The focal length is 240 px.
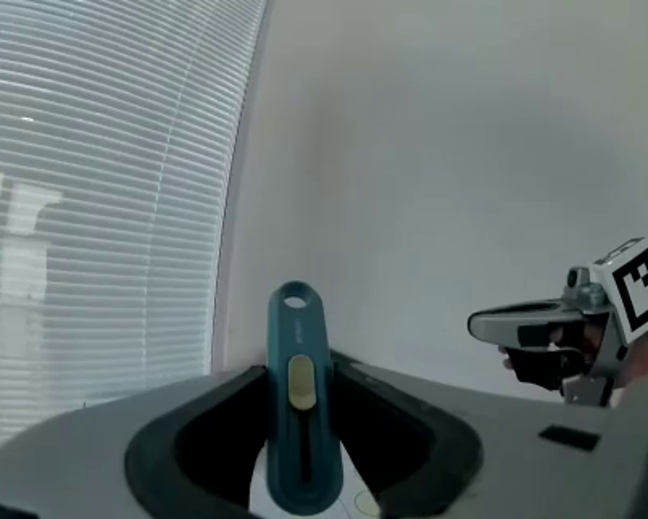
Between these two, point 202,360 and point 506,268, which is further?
point 202,360

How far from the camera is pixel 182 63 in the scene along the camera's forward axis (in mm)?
404

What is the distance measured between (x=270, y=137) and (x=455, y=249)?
530 millimetres

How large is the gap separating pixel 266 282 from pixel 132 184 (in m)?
0.389

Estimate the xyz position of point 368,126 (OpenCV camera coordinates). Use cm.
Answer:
(13.5, -38.3, 65.1)

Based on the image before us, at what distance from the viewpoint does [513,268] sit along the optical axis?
41.7 centimetres

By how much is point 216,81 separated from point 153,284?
0.503m

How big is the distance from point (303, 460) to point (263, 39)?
882 millimetres

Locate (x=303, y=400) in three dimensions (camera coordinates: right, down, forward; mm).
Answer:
(-7, 59, 94)

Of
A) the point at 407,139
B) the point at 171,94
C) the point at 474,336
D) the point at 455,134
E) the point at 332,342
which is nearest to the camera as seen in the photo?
the point at 474,336

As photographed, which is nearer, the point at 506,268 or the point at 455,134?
the point at 506,268

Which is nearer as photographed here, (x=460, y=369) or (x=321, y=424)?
(x=321, y=424)

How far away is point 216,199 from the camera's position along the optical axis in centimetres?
51.4

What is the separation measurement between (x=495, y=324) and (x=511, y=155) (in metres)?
0.416

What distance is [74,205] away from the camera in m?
0.294

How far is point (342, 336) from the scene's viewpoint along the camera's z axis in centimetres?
64.7

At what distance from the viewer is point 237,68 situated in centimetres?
51.0

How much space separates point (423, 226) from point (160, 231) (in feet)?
1.863

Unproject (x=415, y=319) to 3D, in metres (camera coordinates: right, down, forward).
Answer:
(0.204, 0.134, 0.527)

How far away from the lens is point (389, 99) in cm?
61.2

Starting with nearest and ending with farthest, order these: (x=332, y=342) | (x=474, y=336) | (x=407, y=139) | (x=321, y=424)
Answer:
1. (x=321, y=424)
2. (x=474, y=336)
3. (x=407, y=139)
4. (x=332, y=342)

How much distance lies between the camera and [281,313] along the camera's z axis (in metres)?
0.114

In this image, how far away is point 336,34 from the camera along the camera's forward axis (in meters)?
0.754
